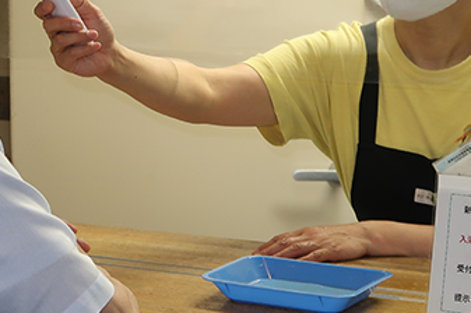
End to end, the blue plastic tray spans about 0.22 metres.
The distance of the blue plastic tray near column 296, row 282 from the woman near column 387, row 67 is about 0.32 metres.
